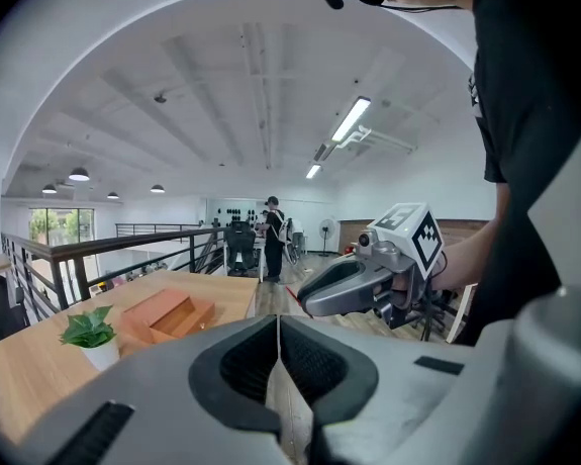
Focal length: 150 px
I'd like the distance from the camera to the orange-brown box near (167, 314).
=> 0.40 m
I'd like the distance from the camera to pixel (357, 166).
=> 4.57 m
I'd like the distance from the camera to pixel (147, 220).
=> 4.76 m
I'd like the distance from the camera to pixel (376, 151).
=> 3.51 m
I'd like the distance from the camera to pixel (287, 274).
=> 3.46 m
